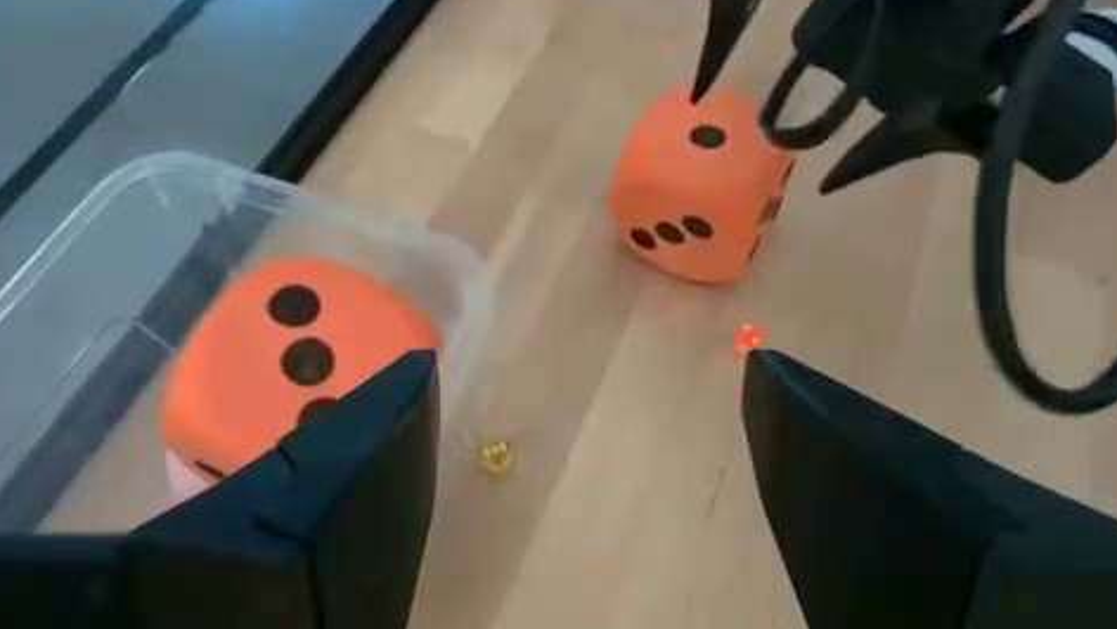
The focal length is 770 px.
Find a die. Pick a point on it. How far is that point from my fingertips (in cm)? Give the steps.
Where the fingertips would meet: pixel (583, 385), depth ≈ 11.0 cm
Die: pixel (704, 173), depth ≈ 38.6 cm
Ahead = object depth - fingertip depth = 38.6 - 11.0 = 27.6 cm
Right of the fingertips ≈ 8.6 cm
Down from the fingertips ≈ -5.9 cm
Straight-line distance = √(ahead² + right² + down²) = √(27.6² + 8.6² + (-5.9)²) = 29.5 cm
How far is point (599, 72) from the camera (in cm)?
54.8
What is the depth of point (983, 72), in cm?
25.8
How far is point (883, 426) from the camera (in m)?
0.081
